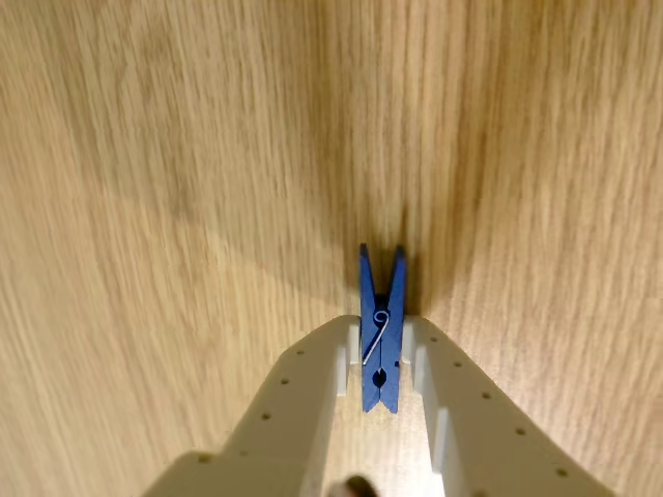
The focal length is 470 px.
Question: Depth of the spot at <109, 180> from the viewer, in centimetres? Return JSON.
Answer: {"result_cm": 12.2}

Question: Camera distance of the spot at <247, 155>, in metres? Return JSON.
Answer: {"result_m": 0.112}

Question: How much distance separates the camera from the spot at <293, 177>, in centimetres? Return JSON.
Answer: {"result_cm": 11.2}

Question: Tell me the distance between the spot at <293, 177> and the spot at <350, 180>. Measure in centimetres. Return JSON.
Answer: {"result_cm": 1.4}

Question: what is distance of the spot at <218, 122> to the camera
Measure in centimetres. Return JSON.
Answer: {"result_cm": 11.0}

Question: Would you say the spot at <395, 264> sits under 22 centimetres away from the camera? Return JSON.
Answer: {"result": true}

